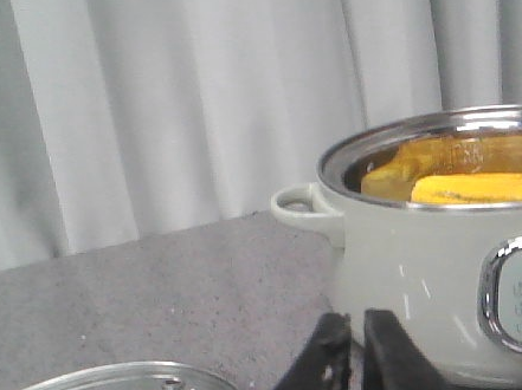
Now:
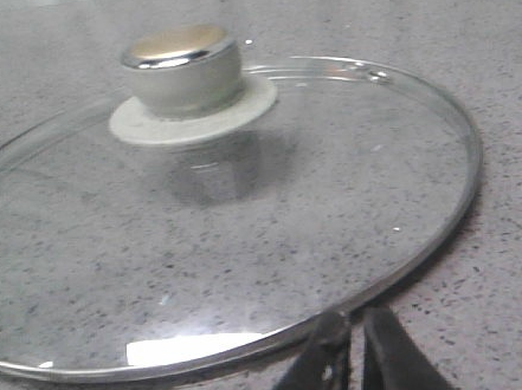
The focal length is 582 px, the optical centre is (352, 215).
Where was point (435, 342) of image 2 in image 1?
out of view
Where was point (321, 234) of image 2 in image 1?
out of view
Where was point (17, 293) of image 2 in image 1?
out of view
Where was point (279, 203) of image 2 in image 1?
out of view
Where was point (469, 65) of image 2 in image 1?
[268, 351]
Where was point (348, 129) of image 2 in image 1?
out of view
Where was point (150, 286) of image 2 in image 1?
out of view
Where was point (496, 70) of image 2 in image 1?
[288, 355]
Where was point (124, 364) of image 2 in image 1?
out of view
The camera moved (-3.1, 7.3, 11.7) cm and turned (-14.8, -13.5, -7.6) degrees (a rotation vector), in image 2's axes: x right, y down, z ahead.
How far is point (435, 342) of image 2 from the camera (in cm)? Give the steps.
In image 1: out of view, so can't triangulate
Estimated depth ~ 17.6 cm
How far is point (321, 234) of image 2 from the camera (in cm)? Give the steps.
In image 1: out of view, so can't triangulate
Estimated depth ~ 22.7 cm
